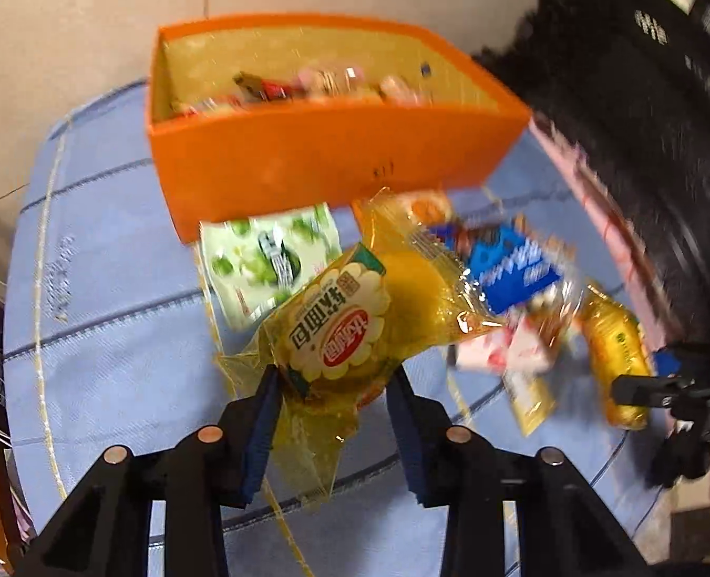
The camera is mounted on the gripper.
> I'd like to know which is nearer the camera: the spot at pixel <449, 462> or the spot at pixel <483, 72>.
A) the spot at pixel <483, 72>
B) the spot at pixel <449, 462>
B
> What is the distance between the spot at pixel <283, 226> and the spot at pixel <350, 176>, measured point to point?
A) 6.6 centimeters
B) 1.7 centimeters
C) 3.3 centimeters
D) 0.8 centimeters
A
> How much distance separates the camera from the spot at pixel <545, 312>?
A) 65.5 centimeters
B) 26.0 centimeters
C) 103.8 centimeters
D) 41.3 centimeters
B
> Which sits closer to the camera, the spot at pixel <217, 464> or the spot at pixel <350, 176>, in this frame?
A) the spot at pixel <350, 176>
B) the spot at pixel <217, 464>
B
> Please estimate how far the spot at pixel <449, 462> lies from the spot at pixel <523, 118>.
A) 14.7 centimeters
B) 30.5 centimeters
B
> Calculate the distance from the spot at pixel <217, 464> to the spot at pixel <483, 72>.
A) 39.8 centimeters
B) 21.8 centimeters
A
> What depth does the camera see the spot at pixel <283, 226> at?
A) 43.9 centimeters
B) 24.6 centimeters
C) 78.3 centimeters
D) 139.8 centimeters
B
